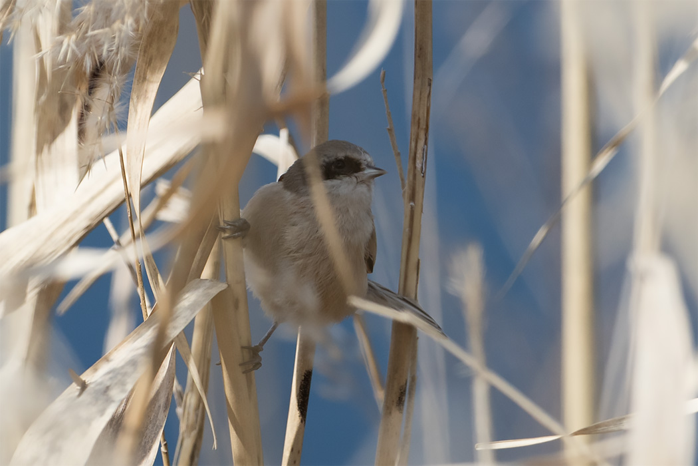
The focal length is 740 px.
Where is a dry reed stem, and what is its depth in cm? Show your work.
Location: (127, 237)
Endpoints: (58, 313), (193, 160)
Size in the image = sqrt((193 - 58)**2 + (313 - 160)**2) = 204 px
Real size ~ 4.8 cm
Distance = focal length * real size / size in the image = 740 * 4.8 / 204 = 17.4 cm
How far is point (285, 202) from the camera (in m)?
0.241
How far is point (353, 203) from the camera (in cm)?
25.6
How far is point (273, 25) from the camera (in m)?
0.109
